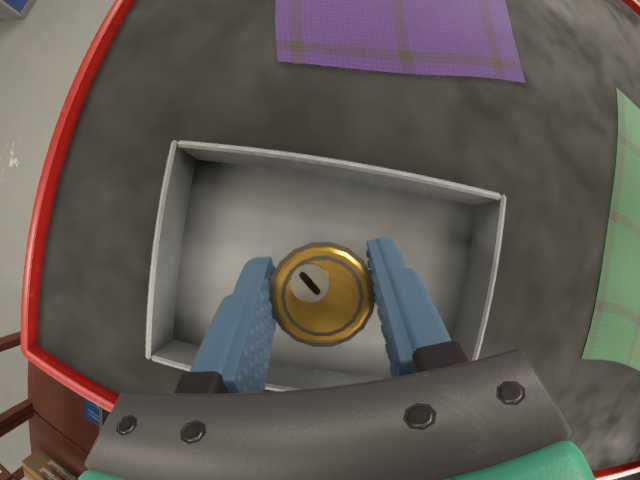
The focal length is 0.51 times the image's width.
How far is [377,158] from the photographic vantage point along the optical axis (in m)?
0.155

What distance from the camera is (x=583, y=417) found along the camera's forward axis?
0.514 feet

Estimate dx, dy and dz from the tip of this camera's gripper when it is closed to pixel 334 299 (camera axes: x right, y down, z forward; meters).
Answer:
(0.004, 0.008, -0.018)

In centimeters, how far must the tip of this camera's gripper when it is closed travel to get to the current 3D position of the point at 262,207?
5.0

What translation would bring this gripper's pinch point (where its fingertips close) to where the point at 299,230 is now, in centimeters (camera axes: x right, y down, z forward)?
(-1.1, -1.5, 3.2)

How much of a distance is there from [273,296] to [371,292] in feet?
0.105

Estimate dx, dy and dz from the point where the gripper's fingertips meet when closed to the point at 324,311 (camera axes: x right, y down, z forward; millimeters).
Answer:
(1, 12, -18)

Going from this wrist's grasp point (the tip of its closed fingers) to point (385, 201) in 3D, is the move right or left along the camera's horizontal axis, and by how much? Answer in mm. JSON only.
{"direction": "right", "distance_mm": 31}

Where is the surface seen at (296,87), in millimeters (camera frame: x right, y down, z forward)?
(-12, -79, 155)

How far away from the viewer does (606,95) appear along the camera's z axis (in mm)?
154

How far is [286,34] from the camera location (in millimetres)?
153

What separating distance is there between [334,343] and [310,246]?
3.3 cm

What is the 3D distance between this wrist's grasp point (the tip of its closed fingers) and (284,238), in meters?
0.039

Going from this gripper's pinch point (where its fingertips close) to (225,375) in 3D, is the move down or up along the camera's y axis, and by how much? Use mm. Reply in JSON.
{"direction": "down", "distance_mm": 19}

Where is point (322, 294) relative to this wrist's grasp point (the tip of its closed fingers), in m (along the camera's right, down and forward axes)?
(0.000, 0.007, -0.018)

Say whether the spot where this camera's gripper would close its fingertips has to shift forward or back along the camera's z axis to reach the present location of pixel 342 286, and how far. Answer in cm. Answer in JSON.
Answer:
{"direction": "back", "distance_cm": 1.8}

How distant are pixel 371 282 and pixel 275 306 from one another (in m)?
0.032

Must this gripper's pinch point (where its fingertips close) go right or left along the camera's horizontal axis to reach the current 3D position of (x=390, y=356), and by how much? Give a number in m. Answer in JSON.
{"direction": "right", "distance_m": 0.017}

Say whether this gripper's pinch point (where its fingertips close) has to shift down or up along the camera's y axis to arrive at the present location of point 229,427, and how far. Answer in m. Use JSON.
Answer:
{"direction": "down", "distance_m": 0.019}

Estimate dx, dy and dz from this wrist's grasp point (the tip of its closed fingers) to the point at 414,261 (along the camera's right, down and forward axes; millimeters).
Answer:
(45, 0, 32)
